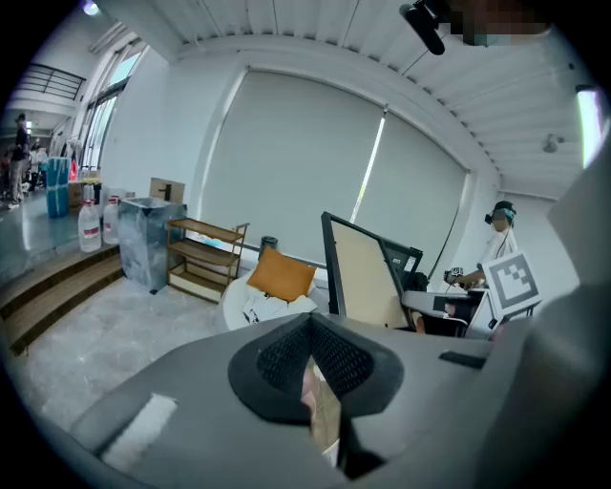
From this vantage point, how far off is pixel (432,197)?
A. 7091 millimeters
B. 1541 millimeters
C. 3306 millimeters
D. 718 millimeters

B

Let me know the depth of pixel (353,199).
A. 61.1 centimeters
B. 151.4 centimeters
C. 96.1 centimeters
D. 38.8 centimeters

B

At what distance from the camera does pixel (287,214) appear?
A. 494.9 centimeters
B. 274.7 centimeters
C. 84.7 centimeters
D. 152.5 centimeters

D

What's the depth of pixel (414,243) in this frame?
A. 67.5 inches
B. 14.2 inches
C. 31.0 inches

A

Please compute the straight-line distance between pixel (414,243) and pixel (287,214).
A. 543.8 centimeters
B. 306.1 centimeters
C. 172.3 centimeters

C

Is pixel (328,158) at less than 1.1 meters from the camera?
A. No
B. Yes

A

